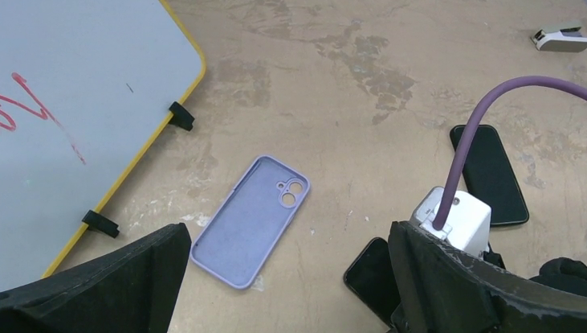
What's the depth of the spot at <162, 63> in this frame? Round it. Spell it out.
Thirty-nine centimetres
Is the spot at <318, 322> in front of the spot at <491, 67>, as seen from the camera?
Yes
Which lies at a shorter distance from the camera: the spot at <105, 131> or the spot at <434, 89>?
The spot at <105, 131>
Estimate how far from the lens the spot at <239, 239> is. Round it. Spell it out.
Thirty-eight centimetres
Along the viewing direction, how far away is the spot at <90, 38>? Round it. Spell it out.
Thirty-three centimetres
